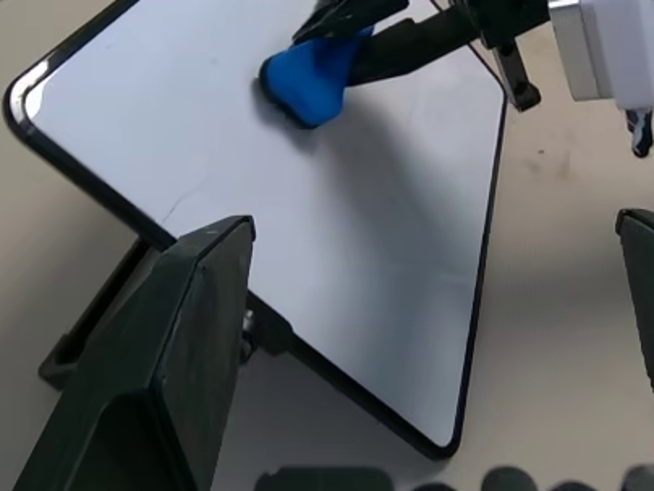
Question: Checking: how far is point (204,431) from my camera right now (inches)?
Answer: I'd say 3.5 in.

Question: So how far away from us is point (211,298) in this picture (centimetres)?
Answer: About 9.8 cm.

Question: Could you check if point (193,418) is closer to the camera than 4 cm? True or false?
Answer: false

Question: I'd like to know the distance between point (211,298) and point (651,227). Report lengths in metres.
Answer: Somewhere around 0.072 m.

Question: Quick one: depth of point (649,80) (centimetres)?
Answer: About 18.9 cm.

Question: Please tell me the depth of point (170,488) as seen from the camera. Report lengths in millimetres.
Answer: About 86 mm.

